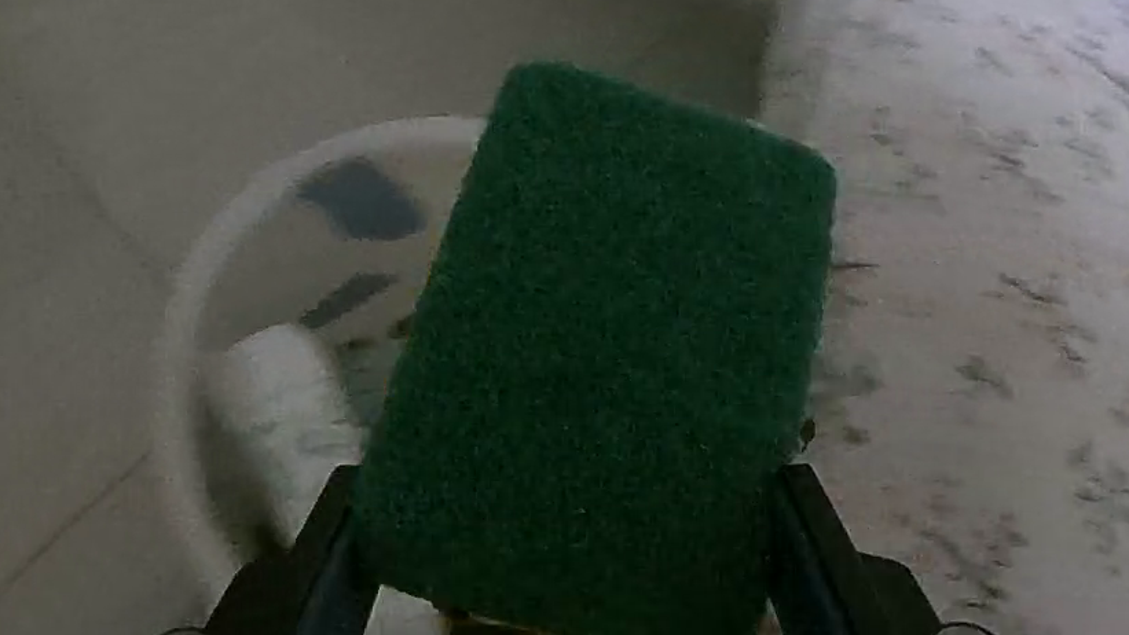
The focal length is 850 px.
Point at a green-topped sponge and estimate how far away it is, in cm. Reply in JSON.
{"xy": [592, 411], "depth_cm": 10.7}
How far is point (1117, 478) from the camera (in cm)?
25.5
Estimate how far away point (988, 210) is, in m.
0.306
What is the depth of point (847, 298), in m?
0.262
